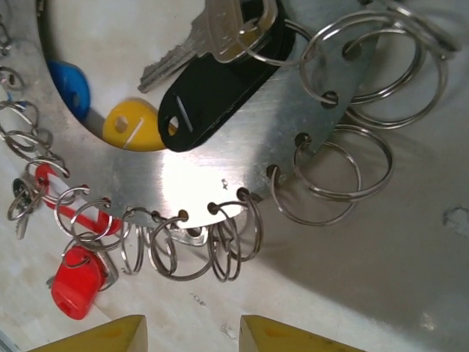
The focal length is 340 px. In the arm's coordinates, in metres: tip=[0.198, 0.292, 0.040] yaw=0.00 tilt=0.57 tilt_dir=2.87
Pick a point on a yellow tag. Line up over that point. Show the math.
Yellow tag: at (131, 129)
Spot straight below the gripper: (239, 282)
Offset right in the image: about -0.041 m
Offset up in the image: about 0.050 m
Image right, in the arm's axes = (cos(yaw), sin(yaw)) = (cos(0.00), sin(0.00)) = (1.000, 0.000)
Image up, in the arm's axes = (-sin(yaw), cos(yaw)) = (0.000, 1.000)
Move = offset right * image right + offset up * image up = -0.041 * (1.000, 0.000) + 0.050 * (0.000, 1.000) = (-0.041, 0.050) m
Goal = tip + move = (0.198, 0.292) + (-0.041, 0.050) = (0.157, 0.342) m
Distance to move = sqrt((-0.041)^2 + 0.050^2) = 0.065 m
Lined up before the move (within 0.02 m)? 0.065 >= 0.02, so no
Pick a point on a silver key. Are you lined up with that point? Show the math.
Silver key: at (218, 25)
Spot straight below the gripper: (239, 282)
Offset right in the image: about -0.006 m
Offset up in the image: about 0.079 m
Image right, in the arm's axes = (cos(yaw), sin(yaw)) = (cos(0.00), sin(0.00)) = (1.000, 0.000)
Image up, in the arm's axes = (-sin(yaw), cos(yaw)) = (0.000, 1.000)
Move = offset right * image right + offset up * image up = -0.006 * (1.000, 0.000) + 0.079 * (0.000, 1.000) = (-0.006, 0.079) m
Goal = tip + move = (0.198, 0.292) + (-0.006, 0.079) = (0.192, 0.371) m
Distance to move = sqrt((-0.006)^2 + 0.079^2) = 0.079 m
Lined up (within 0.02 m)? 0.079 >= 0.02, so no
